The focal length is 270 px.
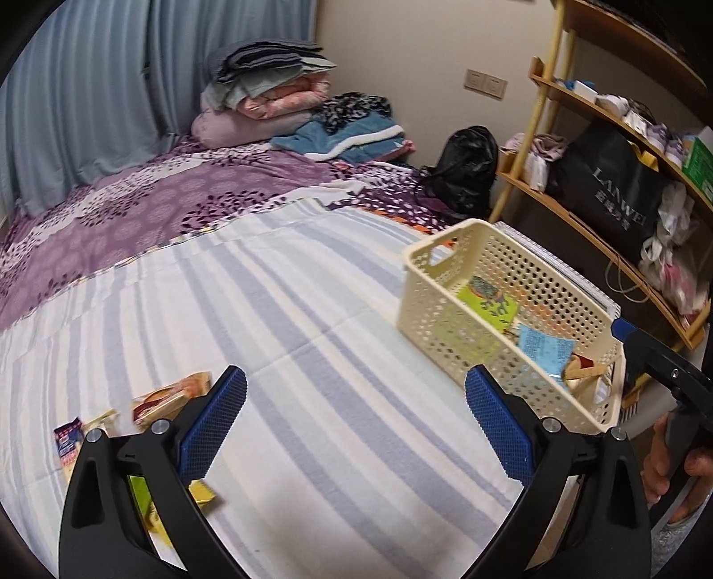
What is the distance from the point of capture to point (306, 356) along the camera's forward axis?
0.29m

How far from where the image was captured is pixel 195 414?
0.235 feet

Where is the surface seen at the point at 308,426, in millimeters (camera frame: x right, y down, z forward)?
(-42, 126, 235)

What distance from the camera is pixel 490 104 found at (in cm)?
75.4

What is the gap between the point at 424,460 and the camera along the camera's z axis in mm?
217

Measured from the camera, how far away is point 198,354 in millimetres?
275

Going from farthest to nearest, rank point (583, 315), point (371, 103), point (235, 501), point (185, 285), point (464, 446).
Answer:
1. point (371, 103)
2. point (185, 285)
3. point (583, 315)
4. point (464, 446)
5. point (235, 501)

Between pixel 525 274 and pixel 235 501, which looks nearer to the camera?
pixel 235 501

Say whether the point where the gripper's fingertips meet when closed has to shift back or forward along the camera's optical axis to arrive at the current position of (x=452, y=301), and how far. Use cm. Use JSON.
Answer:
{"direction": "forward", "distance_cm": 10.1}

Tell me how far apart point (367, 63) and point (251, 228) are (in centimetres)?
114.1

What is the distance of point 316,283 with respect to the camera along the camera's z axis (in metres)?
0.38

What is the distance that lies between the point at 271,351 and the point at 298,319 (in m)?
0.06

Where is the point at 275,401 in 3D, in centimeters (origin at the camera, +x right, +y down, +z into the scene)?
(-7.8, 10.8, 25.0)

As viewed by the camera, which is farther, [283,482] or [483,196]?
[483,196]

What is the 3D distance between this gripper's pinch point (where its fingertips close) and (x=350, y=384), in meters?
0.15

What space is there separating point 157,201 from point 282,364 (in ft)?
2.52

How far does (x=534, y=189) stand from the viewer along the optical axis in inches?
22.85

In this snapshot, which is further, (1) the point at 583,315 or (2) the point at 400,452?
(1) the point at 583,315

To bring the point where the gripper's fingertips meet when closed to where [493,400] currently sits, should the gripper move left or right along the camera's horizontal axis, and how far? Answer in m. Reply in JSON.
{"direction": "right", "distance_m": 0.049}

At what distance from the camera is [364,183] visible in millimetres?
844

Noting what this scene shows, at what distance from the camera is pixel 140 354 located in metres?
0.26

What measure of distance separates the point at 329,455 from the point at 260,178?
2.860 feet

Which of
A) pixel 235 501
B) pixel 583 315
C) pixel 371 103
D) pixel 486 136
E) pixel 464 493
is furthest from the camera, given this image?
pixel 371 103

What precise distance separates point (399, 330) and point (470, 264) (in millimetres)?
167

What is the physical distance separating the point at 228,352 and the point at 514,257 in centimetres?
39.0

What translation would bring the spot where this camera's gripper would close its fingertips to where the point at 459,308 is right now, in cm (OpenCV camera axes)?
(9.4, -2.0, 9.9)

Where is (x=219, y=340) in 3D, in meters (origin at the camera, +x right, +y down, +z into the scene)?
(-0.158, 0.058, 0.293)
